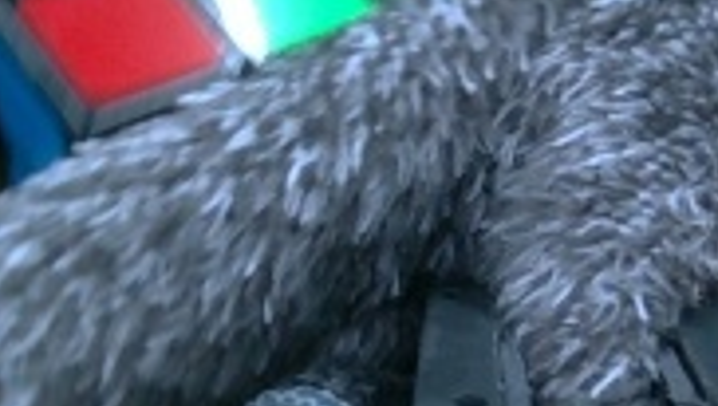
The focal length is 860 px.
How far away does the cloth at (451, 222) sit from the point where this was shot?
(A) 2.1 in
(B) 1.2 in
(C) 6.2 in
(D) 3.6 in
D
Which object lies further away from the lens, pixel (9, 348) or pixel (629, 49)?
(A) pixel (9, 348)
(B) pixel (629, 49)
B
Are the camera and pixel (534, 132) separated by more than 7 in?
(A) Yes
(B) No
B
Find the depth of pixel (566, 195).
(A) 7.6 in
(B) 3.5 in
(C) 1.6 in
B
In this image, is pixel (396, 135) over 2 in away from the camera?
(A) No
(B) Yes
B
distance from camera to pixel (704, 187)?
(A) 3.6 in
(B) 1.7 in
A
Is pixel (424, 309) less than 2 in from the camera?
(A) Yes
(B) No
B
